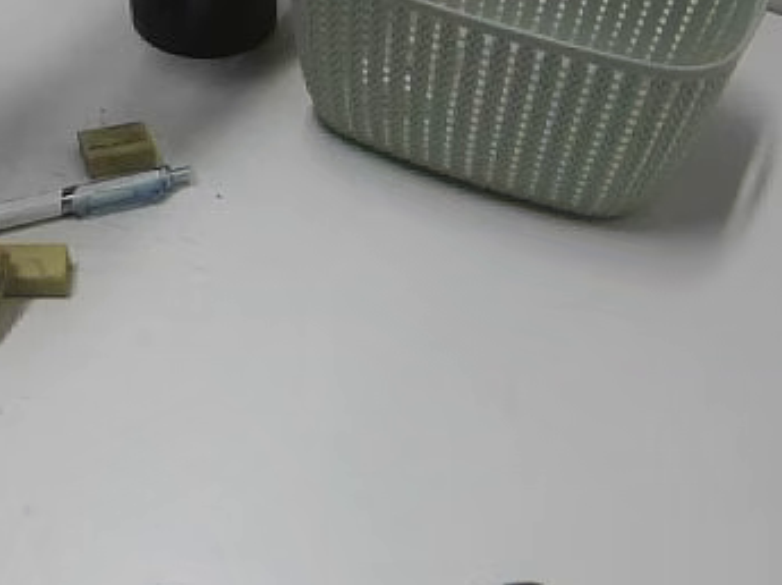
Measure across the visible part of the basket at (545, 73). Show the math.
Actual size ≈ 18.8 cm
Edge pixels: (307, 80), (726, 80)
Size in the image = 726 - 307 = 419 px
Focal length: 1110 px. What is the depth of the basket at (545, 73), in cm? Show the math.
Depth = focal length · actual size / size in the image = 1110 · 18.8 / 419 = 49.8 cm
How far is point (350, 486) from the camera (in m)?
0.417
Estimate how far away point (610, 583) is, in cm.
39.7
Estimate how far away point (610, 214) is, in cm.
51.5
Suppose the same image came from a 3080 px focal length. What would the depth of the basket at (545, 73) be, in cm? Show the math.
Depth = focal length · actual size / size in the image = 3080 · 18.8 / 419 = 138.2 cm
